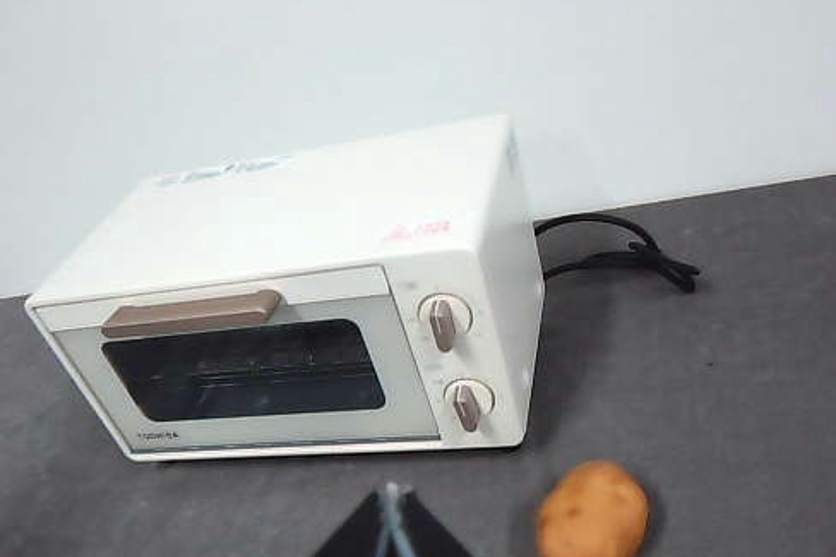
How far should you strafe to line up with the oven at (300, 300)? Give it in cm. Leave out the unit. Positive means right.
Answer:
-6.6
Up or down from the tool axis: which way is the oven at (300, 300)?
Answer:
down
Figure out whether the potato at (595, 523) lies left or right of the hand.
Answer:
right
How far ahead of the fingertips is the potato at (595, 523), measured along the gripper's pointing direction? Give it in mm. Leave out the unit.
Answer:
293
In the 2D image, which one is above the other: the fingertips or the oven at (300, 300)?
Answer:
the oven at (300, 300)
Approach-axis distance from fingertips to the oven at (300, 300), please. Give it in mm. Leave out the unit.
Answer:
397
